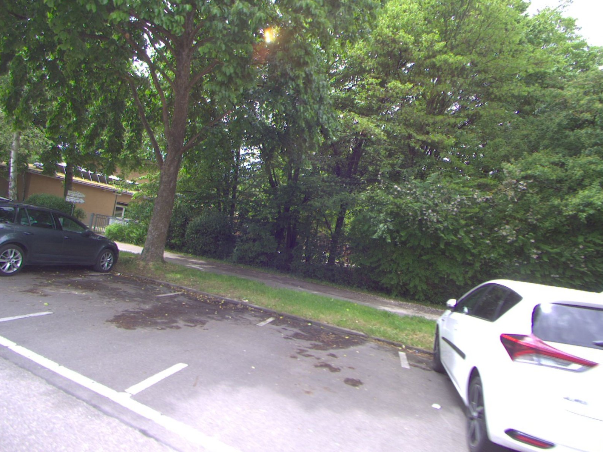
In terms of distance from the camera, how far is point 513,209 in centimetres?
1153

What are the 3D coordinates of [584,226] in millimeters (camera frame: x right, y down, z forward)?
(8289, 23, 10973)

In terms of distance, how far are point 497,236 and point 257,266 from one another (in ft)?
32.8

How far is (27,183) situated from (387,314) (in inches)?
1266

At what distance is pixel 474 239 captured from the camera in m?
11.8

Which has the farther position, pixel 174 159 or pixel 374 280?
pixel 374 280

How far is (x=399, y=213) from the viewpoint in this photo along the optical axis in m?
13.1

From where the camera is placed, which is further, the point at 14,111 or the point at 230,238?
the point at 230,238

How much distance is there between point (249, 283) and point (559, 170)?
9.15m

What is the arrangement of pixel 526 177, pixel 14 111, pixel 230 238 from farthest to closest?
1. pixel 230 238
2. pixel 14 111
3. pixel 526 177

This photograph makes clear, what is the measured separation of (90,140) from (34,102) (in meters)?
2.19

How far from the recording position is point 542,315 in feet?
9.16

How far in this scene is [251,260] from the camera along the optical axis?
17.7 metres

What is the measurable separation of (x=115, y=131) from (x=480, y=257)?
1440 centimetres

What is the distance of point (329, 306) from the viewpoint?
344 inches

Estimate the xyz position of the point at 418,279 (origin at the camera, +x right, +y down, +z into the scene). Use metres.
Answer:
(4.02, 1.78, 12.76)

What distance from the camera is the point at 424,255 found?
1272 centimetres

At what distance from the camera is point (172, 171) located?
37.1 feet

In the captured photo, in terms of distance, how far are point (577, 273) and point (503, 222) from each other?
2325 mm

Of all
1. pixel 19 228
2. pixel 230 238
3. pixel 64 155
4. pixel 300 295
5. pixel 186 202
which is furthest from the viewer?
pixel 64 155

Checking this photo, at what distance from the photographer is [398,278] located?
43.4 ft

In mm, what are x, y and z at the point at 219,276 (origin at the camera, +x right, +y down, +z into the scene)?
(-2523, 1495, 11408)

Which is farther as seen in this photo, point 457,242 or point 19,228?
point 457,242
